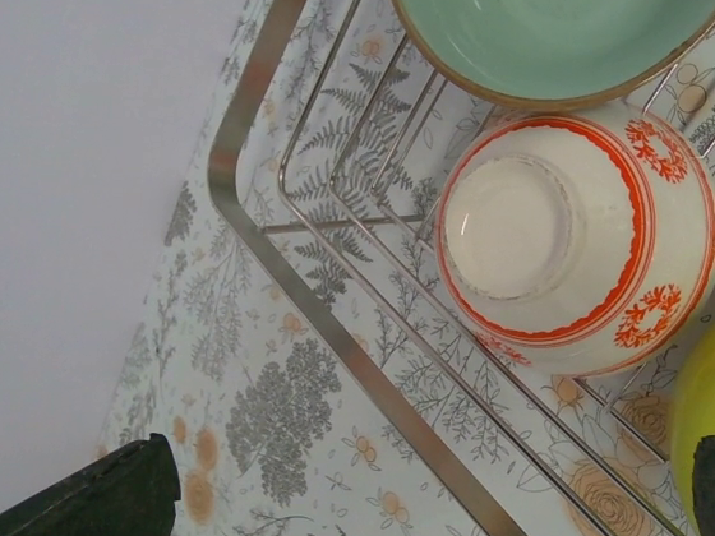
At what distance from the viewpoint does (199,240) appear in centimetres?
45.2

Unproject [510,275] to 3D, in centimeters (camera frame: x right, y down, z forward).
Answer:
(5.0, 0.2, 17.5)

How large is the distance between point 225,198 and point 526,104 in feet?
0.421

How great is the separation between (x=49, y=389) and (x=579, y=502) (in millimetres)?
441

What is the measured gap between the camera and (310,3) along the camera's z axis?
1.214 feet

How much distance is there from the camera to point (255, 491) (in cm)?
40.0

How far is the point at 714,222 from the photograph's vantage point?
0.576 ft

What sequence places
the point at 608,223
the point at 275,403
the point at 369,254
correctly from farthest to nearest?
the point at 275,403 > the point at 369,254 > the point at 608,223

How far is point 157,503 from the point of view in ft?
0.309

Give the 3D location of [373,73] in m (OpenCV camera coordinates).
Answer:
(0.010, -0.117, 0.332)

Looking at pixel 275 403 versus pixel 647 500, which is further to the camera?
pixel 275 403

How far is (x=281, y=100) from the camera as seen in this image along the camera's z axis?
388 millimetres

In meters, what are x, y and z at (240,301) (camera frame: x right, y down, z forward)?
(-0.084, 0.025, 0.415)

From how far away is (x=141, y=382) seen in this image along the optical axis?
0.509 meters

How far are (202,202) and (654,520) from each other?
372mm

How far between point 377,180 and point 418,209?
3.4cm

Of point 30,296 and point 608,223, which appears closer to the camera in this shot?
point 608,223

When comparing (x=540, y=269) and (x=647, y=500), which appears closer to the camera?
(x=540, y=269)

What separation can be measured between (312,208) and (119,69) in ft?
0.538

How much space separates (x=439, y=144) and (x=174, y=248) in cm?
26.9

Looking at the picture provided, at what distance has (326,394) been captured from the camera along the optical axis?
354mm

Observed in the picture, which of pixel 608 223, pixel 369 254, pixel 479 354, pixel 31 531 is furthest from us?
pixel 369 254

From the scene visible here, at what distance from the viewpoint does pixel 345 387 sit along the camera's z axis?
34.3cm
